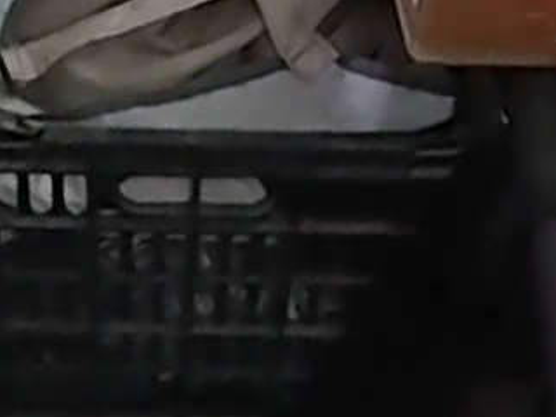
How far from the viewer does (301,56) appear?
712 millimetres

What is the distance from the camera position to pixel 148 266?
0.722 m

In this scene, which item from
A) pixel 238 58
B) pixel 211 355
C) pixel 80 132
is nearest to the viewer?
pixel 80 132

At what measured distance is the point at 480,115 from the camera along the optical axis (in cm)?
69.2

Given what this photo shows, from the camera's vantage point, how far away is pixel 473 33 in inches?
23.71

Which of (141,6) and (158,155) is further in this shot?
(141,6)

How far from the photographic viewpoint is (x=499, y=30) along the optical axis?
0.602 metres

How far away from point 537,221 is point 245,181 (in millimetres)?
178

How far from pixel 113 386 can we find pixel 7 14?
0.894ft

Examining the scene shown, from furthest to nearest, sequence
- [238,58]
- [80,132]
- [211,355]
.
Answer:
[211,355]
[238,58]
[80,132]

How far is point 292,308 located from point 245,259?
56mm

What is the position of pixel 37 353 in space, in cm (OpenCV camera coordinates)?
(-15.9, 9.6, 75.6)

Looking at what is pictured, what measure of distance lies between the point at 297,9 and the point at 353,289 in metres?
0.182

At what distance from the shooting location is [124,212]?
68.3 cm

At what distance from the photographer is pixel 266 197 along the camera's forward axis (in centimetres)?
68.4

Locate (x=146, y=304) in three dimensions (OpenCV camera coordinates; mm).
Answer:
(-85, 62, 741)

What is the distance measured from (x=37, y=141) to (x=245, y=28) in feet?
0.511

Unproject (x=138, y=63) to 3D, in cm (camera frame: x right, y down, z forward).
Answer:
(-8.7, -9.1, 71.1)

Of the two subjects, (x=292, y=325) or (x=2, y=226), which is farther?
(x=292, y=325)

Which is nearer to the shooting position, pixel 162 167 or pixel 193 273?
pixel 162 167

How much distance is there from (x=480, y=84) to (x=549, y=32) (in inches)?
3.59

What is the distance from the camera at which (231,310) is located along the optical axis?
2.473 feet

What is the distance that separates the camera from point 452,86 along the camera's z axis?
0.703 meters
